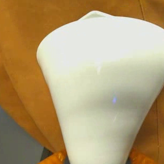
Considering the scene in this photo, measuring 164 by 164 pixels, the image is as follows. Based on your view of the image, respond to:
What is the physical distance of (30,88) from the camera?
0.149 meters

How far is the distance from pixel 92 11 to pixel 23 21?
5.3cm

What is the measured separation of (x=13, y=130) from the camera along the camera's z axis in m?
0.268

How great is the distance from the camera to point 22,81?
0.146m

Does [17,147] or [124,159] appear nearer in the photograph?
[124,159]

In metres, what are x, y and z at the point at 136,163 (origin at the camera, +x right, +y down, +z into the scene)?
(0.038, 0.069, 0.110)

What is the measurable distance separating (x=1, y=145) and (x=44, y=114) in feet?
0.508

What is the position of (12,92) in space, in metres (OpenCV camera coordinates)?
(-0.068, 0.011, 0.160)

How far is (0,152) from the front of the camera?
0.236 meters

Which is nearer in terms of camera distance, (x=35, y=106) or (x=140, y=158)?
(x=140, y=158)

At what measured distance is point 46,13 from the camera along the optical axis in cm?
11.6

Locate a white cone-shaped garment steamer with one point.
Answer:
[105, 92]

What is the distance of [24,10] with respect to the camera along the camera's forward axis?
11.6cm

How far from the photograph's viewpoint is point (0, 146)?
0.247 m

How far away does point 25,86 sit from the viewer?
5.82 inches

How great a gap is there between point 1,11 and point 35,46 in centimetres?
4.4

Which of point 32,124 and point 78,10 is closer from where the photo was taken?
point 78,10

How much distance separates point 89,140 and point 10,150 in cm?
18.6
